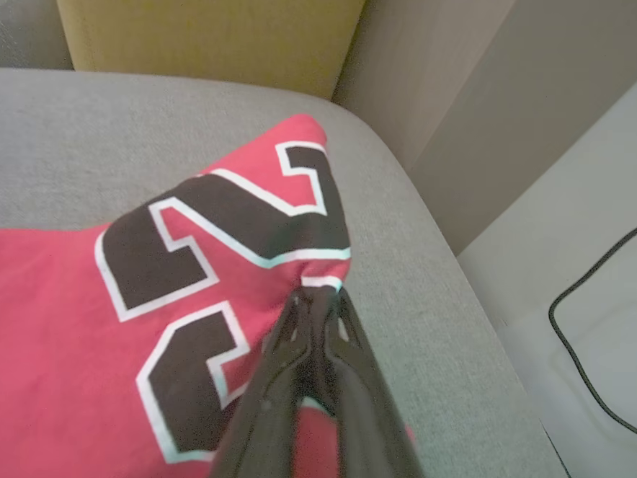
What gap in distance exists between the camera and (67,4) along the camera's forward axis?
33.3 cm

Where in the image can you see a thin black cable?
(586,383)

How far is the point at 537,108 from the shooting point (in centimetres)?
37.2

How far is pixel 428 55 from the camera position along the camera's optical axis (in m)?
0.358

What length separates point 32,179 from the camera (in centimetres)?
19.5

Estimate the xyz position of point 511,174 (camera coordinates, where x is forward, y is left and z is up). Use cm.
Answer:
(45.3, -24.1, 8.1)

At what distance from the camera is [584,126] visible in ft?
1.376

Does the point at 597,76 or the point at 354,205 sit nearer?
the point at 354,205

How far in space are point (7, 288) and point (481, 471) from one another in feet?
0.740

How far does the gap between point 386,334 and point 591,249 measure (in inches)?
13.33

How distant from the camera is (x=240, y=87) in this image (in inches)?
13.29

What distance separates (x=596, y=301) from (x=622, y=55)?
0.822 ft

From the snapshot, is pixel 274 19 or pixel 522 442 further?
pixel 274 19

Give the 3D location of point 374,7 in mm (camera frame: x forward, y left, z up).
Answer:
(408, -61, 254)

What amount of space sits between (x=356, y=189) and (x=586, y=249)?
1.012 ft

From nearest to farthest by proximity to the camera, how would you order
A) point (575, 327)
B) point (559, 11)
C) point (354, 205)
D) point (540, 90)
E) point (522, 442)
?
point (522, 442), point (354, 205), point (559, 11), point (540, 90), point (575, 327)

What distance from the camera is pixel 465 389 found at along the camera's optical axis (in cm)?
19.3

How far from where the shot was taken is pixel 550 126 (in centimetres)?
40.0
